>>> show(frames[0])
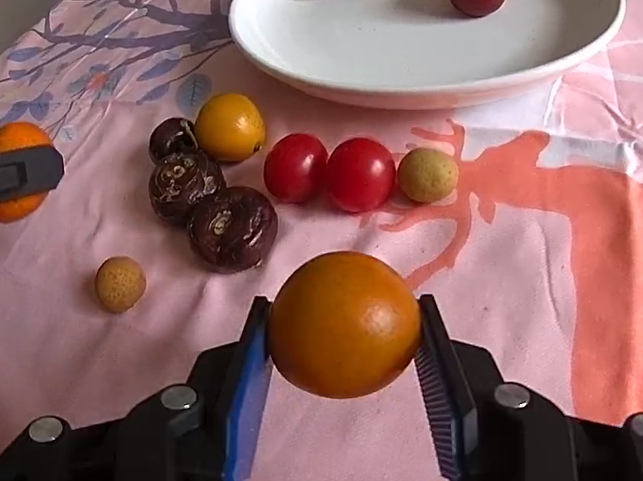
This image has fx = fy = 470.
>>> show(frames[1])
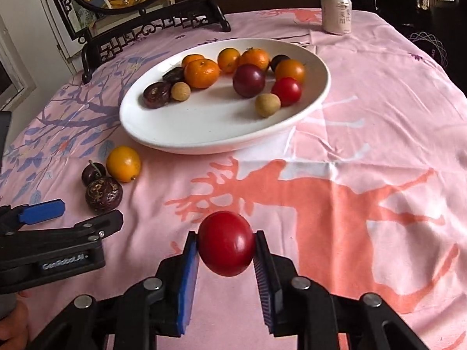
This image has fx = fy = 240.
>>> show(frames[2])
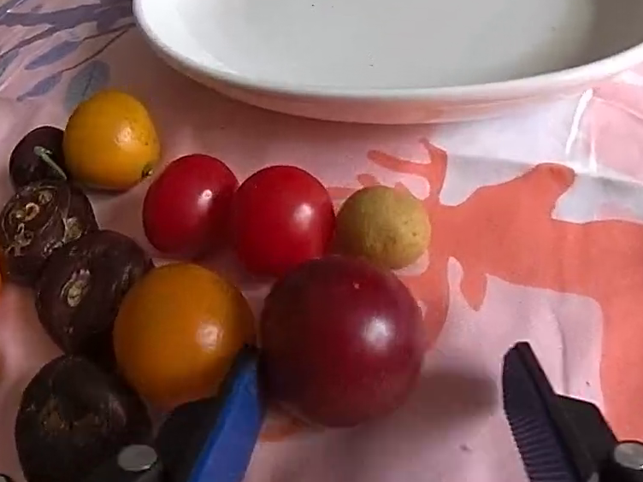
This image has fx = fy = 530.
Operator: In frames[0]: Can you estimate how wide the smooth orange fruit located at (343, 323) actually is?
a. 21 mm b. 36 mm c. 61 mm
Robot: b. 36 mm
